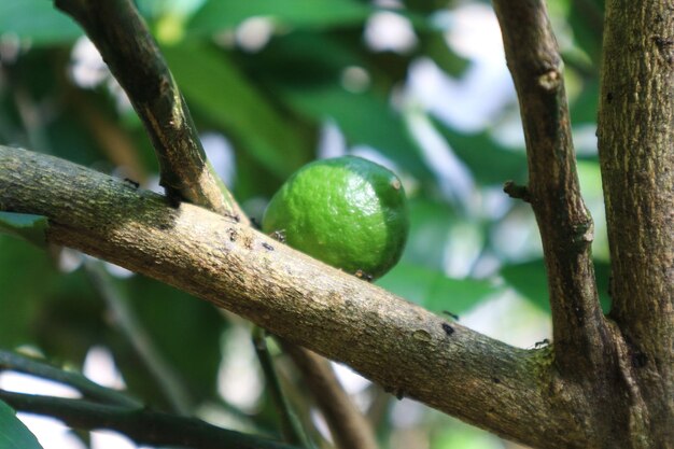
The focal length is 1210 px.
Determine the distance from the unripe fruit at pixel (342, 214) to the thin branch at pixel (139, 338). Straight line: 17.3 cm.
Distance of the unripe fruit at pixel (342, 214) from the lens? The depth is 34.9 cm.
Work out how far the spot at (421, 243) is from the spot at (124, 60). About 27.7 cm, straight-line.
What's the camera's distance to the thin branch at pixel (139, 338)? Somewhere near 49.3 cm.
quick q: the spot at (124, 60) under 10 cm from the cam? nope
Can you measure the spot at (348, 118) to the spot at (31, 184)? approx 26.1 cm
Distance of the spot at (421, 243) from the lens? 54.9 cm.
